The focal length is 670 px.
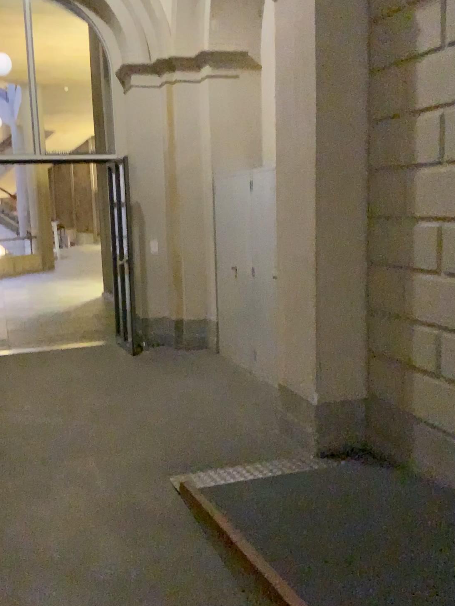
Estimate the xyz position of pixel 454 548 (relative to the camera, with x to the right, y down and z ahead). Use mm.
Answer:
(935, 1015, 2812)

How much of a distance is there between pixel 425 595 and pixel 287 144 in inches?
103

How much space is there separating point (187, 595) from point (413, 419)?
5.62 feet

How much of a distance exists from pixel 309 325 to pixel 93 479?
1613 mm

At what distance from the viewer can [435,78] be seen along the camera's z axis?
3364mm

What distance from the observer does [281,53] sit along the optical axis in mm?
4033

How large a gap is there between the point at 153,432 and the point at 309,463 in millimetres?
1138

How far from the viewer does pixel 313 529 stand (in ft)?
10.0

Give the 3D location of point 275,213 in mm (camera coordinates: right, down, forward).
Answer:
(299, -563, 4180)

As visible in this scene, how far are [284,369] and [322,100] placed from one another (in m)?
1.75

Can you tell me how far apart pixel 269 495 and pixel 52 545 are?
1103 millimetres

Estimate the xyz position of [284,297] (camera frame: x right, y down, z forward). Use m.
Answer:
(0.37, -0.03, 4.29)

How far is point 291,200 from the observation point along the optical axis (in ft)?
13.5

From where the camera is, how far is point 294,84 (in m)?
3.98

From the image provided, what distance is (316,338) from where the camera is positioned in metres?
4.24

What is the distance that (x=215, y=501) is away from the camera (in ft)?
11.1

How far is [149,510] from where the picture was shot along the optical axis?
3463 millimetres

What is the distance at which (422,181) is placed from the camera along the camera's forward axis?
355cm
